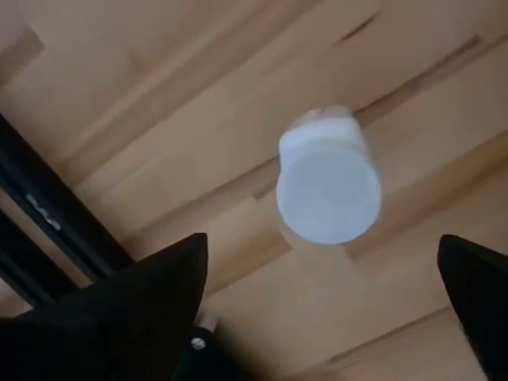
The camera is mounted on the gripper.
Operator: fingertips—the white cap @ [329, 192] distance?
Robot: About 0.9 in
